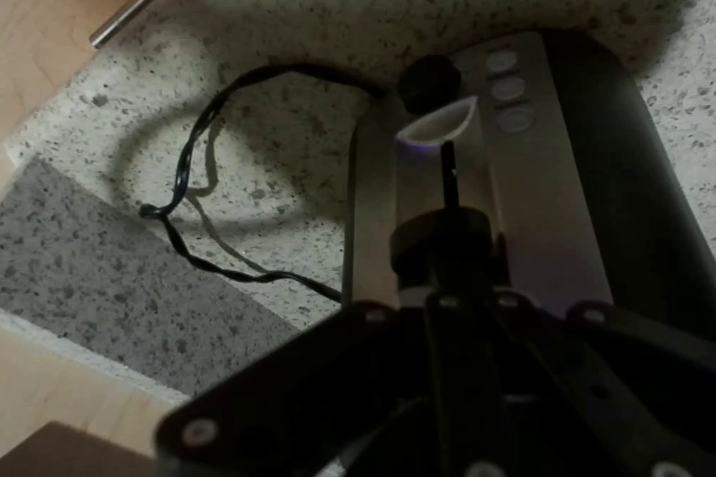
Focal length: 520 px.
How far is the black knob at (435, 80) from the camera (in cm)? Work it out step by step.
Real size ≈ 2.9 cm
Endpoints: (400, 98), (457, 69)
Size in the image = √((457 - 400)² + (98 - 69)²) = 64 px
Distance from the camera = focal length · real size / size in the image = 520 · 2.9 / 64 = 23.6 cm
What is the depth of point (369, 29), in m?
0.26
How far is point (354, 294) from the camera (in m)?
0.21
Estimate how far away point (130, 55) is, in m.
0.28
